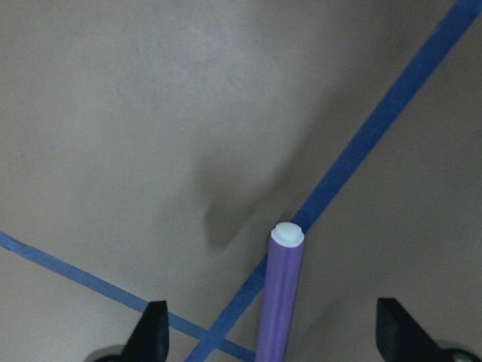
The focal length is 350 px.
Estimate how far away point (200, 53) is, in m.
0.143
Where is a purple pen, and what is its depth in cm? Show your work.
Position in the image: (285, 253)
Endpoints: (264, 291), (295, 294)
Size in the image = √((295 − 264)² + (294 − 291)²) = 31 px
Real size ≈ 1.5 cm
Distance = focal length × real size / size in the image = 350 × 1.5 / 31 = 16.9 cm
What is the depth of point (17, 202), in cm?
18.3
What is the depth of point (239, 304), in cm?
19.8
